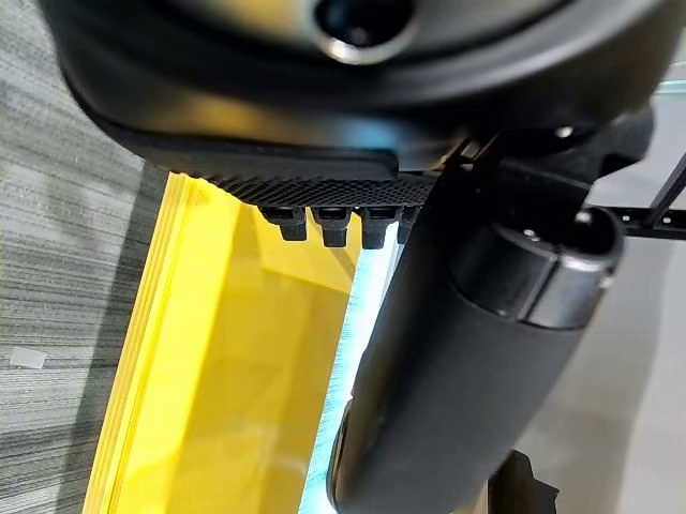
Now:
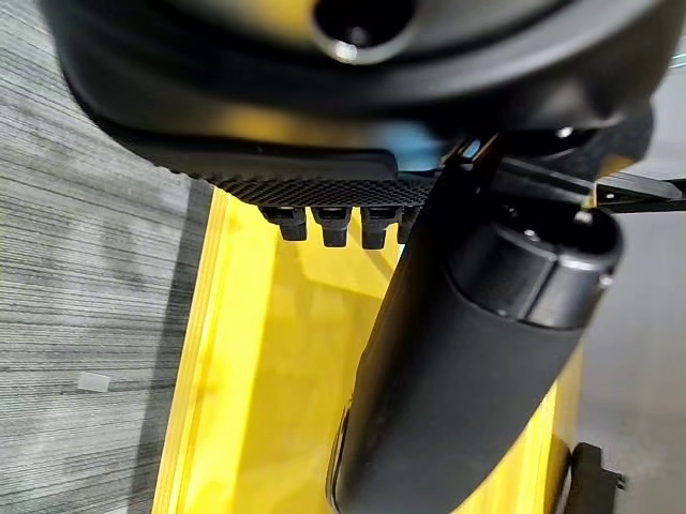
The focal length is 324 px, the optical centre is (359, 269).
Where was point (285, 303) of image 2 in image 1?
[240, 288]
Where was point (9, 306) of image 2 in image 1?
out of view
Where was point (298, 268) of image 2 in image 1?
[256, 254]
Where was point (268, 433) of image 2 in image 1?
[214, 415]
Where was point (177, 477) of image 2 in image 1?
[115, 456]
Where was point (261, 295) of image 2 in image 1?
[215, 279]
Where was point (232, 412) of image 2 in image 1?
[177, 395]
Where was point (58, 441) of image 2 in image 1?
out of view
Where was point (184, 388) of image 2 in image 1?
[127, 368]
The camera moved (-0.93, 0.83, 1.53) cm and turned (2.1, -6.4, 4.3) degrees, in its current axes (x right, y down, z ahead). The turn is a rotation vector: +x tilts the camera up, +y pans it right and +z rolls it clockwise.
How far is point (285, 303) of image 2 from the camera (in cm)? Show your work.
Same point in image 1: (240, 288)
Lens distortion: small
Corrected for the turn = (240, 288) rotated by (-2.1, 6.4, -4.3) degrees = (281, 306)
Shift in x = 281 - 285 = -4 px, too small to triangulate
Depth by eye ≈ 52.3 cm
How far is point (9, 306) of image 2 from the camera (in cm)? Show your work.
Same point in image 1: out of view, so can't triangulate
Depth by eye ≈ 41.2 cm
